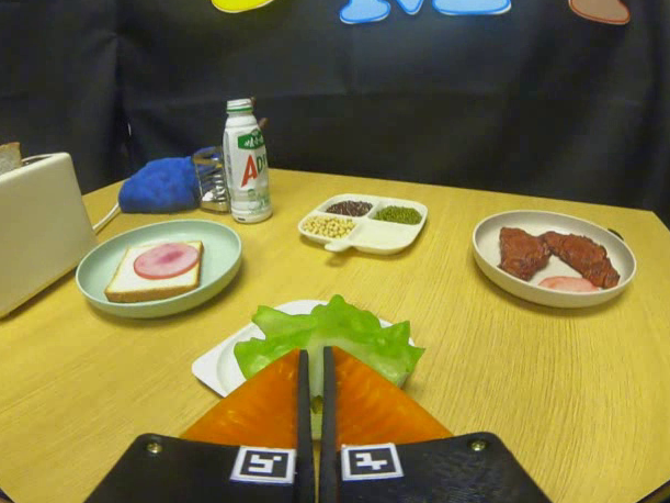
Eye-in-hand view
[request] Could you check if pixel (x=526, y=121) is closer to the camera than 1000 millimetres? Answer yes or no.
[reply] Yes
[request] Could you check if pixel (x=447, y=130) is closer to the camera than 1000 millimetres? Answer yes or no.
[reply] Yes
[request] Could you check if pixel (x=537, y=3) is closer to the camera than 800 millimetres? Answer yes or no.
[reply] Yes
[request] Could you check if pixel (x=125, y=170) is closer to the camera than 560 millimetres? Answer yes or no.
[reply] No
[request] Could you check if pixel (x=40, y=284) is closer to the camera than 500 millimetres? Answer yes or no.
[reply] Yes
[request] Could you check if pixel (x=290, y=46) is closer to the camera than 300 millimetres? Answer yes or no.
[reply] No
